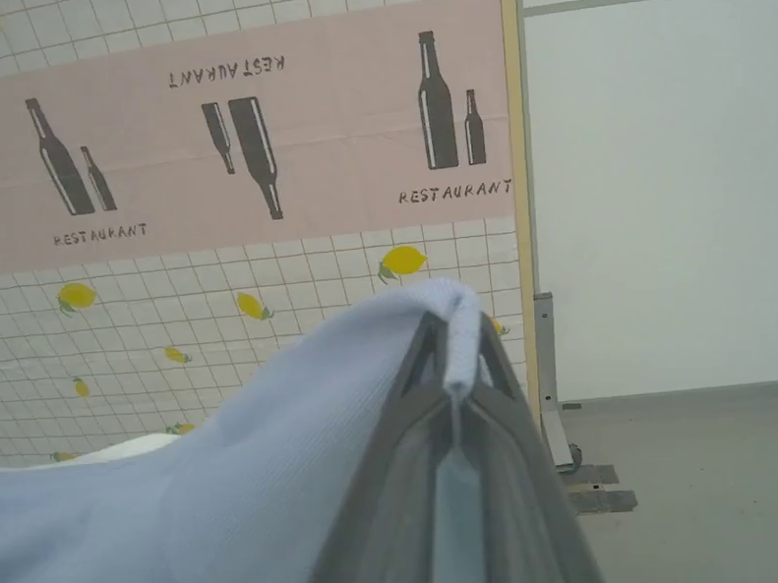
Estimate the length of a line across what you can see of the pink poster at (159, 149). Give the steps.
Real size ≈ 28.7 cm
Endpoints: (147, 49), (173, 251)
Apparent size = √((173 − 147)² + (251 − 49)²) = 204 px
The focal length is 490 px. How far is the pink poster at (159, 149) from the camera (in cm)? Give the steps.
Depth = focal length × real size ÷ apparent size = 490 × 28.7 ÷ 204 = 68.9 cm
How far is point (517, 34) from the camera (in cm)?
58.2
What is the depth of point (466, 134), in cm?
64.5
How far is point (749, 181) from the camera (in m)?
0.83
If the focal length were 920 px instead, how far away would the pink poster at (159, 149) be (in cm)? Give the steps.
Depth = focal length × real size ÷ apparent size = 920 × 28.7 ÷ 204 = 129.4 cm
